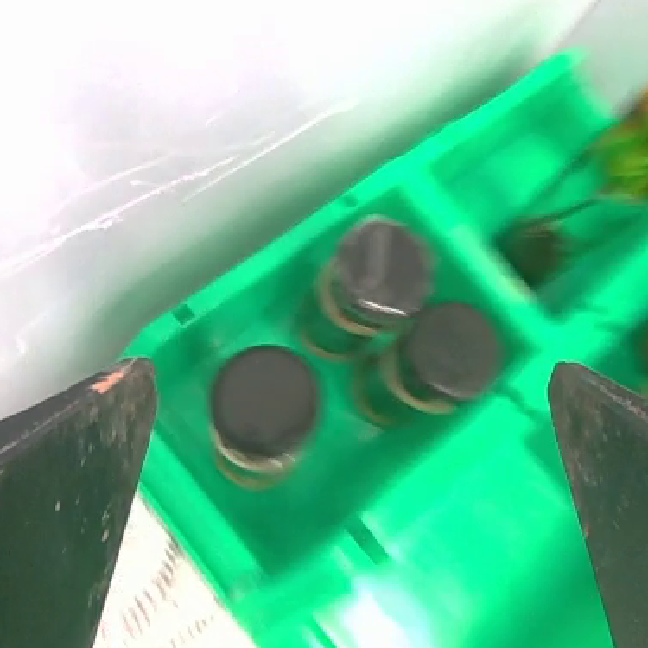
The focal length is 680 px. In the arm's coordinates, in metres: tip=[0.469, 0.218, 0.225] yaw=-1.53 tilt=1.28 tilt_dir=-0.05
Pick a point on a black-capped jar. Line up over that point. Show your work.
Black-capped jar: pixel (265, 394)
Spot straight below the gripper: (272, 451)
Error right in the picture ≈ -0.003 m
Error up in the picture ≈ 0.020 m
Picture right, in the arm's axes = (cos(yaw), sin(yaw)) = (cos(-1.53), sin(-1.53)) = (0.041, -0.999)
Picture up, in the arm's axes = (-sin(yaw), cos(yaw)) = (0.999, 0.041)
Move = error right × picture right + error up × picture up = -0.003 × (0.041, -0.999) + 0.020 × (0.999, 0.041) = (0.020, 0.004) m
Goal = tip + move = (0.469, 0.218) + (0.020, 0.004) = (0.489, 0.222) m
Distance to move = √(0.020² + 0.004²) = 0.02040 m
Lined up before moving (within 0.02 m)? 0.02040 ≥ 0.02, so no
